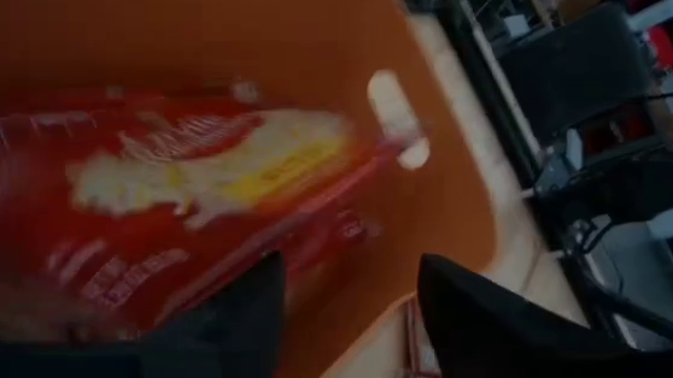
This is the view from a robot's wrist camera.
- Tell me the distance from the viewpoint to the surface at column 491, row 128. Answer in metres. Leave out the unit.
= 0.61
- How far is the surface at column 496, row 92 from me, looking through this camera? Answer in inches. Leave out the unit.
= 26
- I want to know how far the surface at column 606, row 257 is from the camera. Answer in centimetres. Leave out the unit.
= 345
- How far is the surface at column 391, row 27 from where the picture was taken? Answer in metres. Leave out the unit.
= 0.23
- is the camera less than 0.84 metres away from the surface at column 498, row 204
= Yes.
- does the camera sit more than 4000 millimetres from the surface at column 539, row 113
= No.
